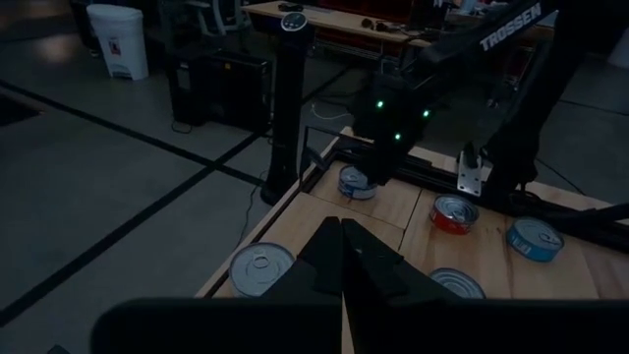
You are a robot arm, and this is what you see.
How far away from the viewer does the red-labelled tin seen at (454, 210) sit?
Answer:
0.6 m
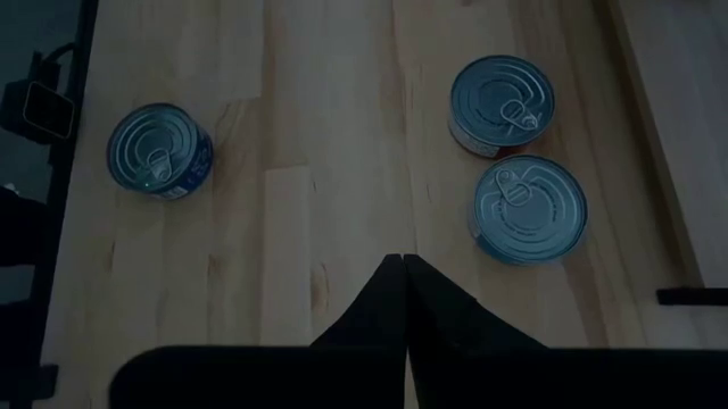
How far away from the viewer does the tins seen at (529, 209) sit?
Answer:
0.3 m
